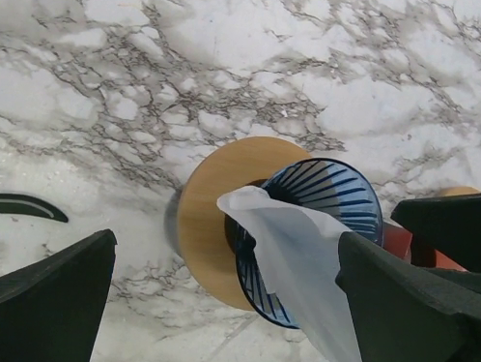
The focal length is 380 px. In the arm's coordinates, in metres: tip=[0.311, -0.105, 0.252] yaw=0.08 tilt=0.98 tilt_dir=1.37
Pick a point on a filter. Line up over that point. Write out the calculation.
Filter: pixel (327, 186)
Where the gripper would land: (174, 229)
Offset right in the image ≈ 0.082 m
Offset up in the image ≈ 0.027 m
Image right, in the arm's axes = (cos(yaw), sin(yaw)) = (cos(0.08), sin(0.08)) = (0.997, 0.080)
Image up, in the arm's axes = (-sin(yaw), cos(yaw)) = (-0.080, 0.997)
Move = offset right × image right + offset up × image up = 0.082 × (0.997, 0.080) + 0.027 × (-0.080, 0.997) = (0.080, 0.033) m
New position = tip + move = (0.311, -0.105) + (0.080, 0.033) = (0.391, -0.072) m
Length of the move = √(0.080² + 0.033²) = 0.087 m
Lined up before the move (within 0.02 m)? 0.087 ≥ 0.02, so no
